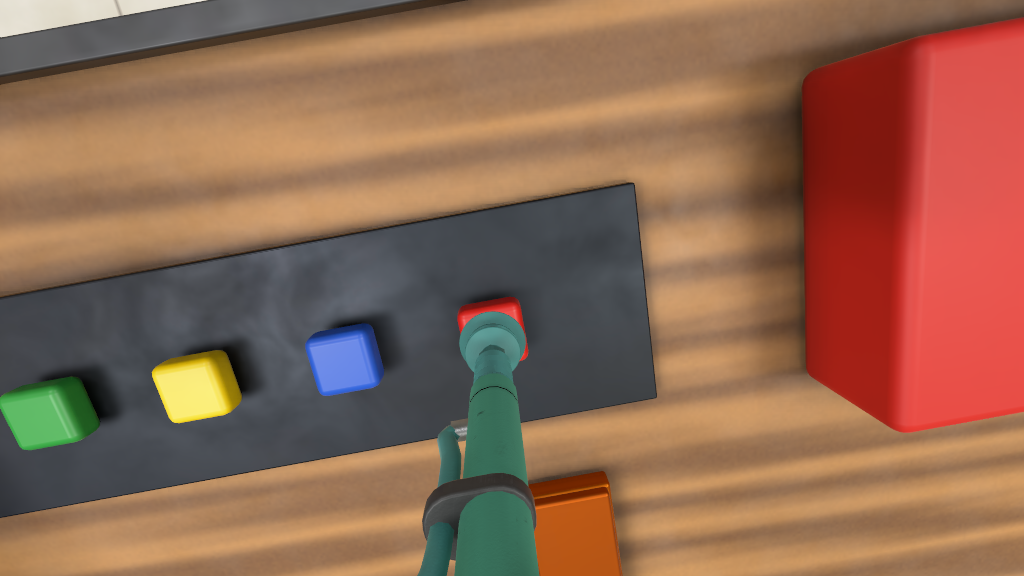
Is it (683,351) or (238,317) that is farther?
(683,351)

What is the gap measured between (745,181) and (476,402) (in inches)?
10.33

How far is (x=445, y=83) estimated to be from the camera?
0.29m

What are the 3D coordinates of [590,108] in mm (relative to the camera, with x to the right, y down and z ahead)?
(51, -118, 302)

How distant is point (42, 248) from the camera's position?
30.8 cm

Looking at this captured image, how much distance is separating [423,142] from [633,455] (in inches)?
11.19

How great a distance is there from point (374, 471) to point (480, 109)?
0.28 metres

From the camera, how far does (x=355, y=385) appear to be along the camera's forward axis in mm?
302

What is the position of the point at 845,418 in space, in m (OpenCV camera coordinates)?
(0.267, 0.104, 0.369)

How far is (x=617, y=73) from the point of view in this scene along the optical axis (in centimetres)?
29.8

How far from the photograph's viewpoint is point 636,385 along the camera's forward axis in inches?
13.39

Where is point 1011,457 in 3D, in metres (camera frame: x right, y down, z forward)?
(0.417, 0.142, 0.386)

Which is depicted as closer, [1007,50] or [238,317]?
[1007,50]

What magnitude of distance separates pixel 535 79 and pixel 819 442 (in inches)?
14.06

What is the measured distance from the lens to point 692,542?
1.287ft

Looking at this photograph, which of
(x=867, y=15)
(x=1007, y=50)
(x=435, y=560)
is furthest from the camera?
(x=867, y=15)

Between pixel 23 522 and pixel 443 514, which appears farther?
pixel 23 522

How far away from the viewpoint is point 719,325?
34.4cm

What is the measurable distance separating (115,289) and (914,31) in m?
0.55

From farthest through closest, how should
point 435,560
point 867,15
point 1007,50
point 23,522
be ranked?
point 23,522 > point 867,15 > point 1007,50 > point 435,560

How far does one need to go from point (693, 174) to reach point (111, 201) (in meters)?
0.39

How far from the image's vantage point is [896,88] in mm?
231

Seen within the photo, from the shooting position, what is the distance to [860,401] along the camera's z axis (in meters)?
0.30
